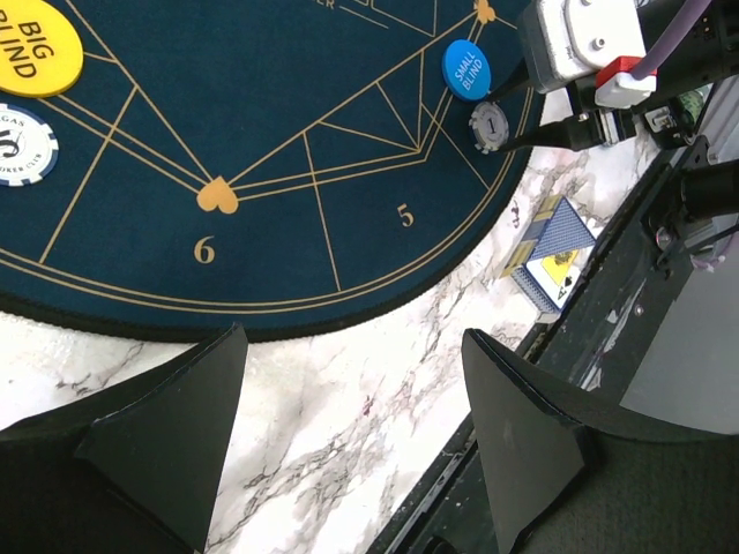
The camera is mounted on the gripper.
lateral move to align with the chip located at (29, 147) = left: 164 millimeters
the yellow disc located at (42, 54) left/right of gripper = left
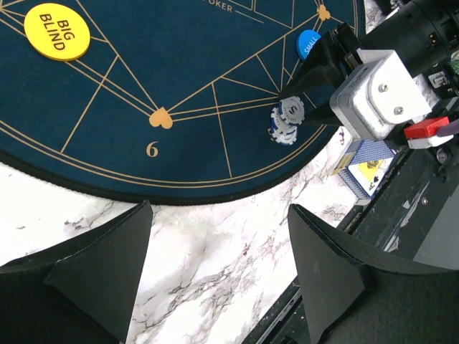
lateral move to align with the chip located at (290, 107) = right: 79 millimeters
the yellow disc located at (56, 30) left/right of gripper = left
